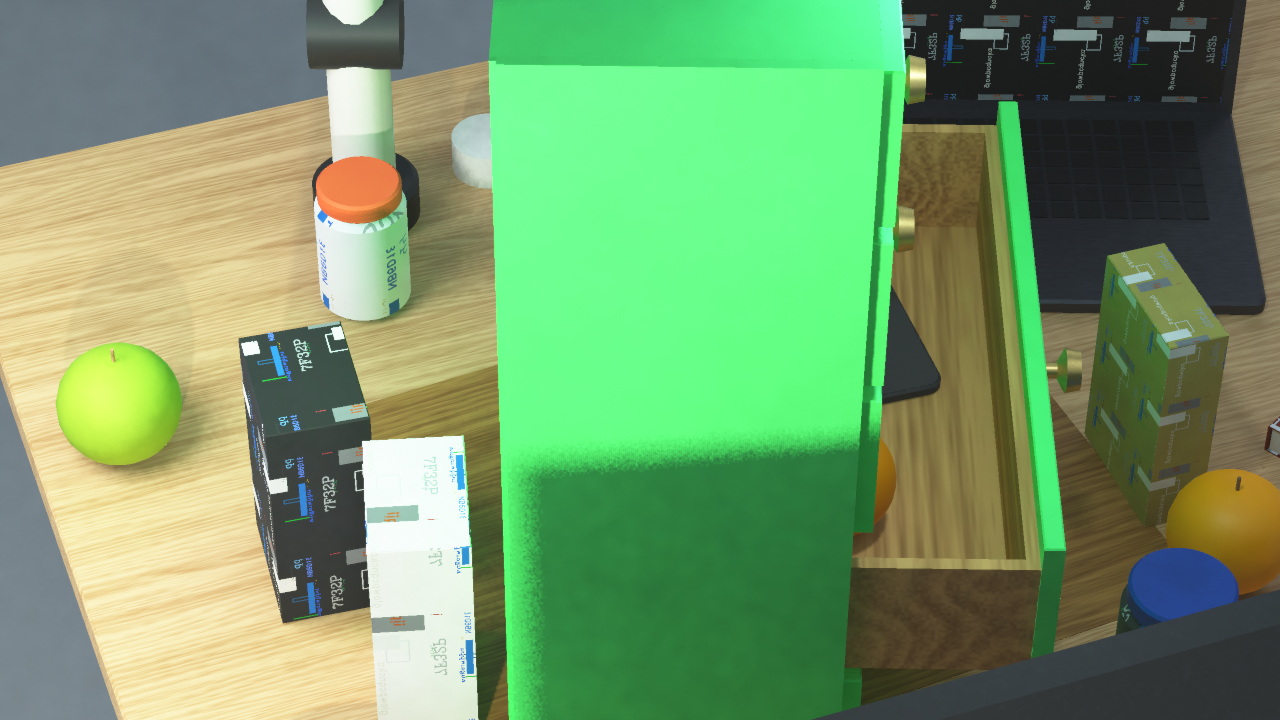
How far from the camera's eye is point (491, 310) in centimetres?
236.2

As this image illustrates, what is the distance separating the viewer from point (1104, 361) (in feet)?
7.255

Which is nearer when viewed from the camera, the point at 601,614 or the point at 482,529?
the point at 601,614

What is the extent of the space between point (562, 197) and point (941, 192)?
565 mm

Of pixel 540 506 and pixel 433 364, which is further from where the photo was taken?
pixel 433 364

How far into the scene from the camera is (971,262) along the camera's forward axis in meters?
2.218

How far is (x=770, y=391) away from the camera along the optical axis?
1797 mm

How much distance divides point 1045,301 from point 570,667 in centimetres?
56.3

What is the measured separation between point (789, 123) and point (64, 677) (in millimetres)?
1863

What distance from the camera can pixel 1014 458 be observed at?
197.9 cm

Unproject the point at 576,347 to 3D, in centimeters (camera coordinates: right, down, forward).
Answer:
(-3.3, -0.6, 177.8)

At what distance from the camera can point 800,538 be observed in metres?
1.870

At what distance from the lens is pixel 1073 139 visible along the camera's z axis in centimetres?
248.3

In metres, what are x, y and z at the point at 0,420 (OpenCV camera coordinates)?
(-0.680, 0.064, 3.646)

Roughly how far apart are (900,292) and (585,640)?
38.9cm

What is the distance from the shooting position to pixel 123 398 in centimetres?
219.7

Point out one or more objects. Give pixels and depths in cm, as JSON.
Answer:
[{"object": "jar", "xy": [362, 238], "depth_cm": 229.6}]
